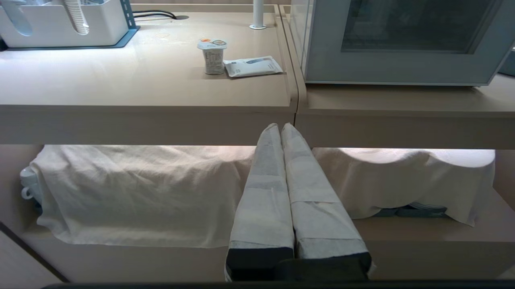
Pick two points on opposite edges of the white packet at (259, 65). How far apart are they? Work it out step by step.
Real size ~ 12.1 cm
Edges: (227, 69), (278, 64)
Apparent size = sqrt((278 - 227)**2 + (69 - 64)**2) = 51 px
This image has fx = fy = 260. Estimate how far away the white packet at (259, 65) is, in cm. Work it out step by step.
Distance = focal length * real size / apparent size = 260 * 12.1 / 51 = 61.7 cm
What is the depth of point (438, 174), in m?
0.746
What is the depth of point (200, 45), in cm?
54.8
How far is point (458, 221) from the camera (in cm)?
80.4
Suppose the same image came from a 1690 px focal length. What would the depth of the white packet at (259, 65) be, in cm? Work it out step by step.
Distance = focal length * real size / apparent size = 1690 * 12.1 / 51 = 401.0 cm
